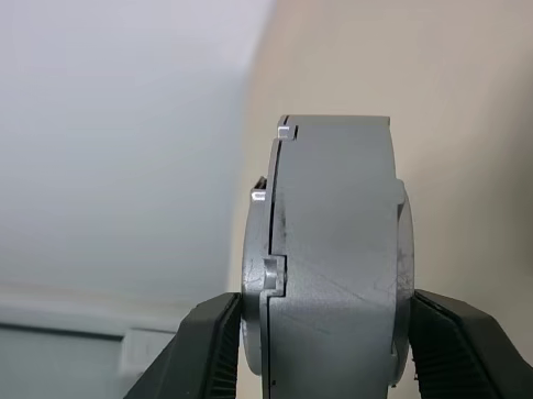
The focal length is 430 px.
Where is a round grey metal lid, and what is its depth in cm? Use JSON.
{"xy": [329, 246], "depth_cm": 9.1}
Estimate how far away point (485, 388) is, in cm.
6.6
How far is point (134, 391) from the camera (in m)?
0.068
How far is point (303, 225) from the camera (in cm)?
9.4
